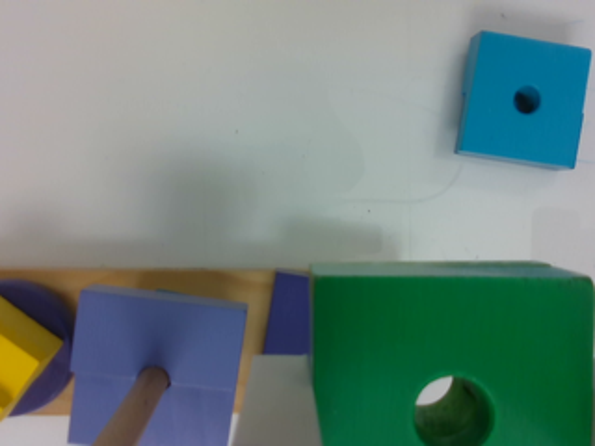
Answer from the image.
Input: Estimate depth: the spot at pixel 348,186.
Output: 0.356 metres
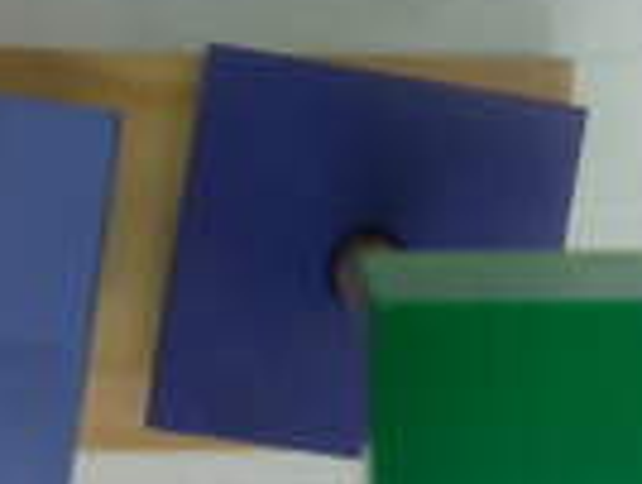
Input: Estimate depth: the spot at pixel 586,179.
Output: 0.334 metres
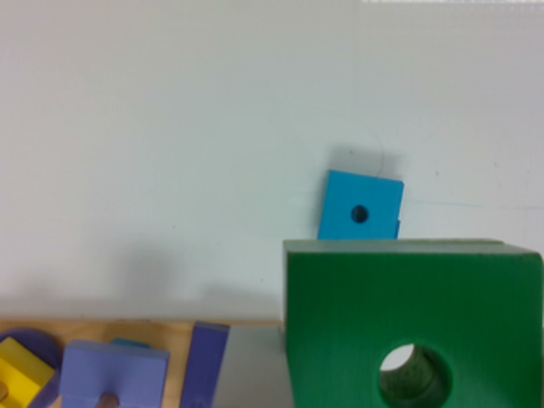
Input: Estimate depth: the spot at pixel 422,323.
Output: 0.106 metres
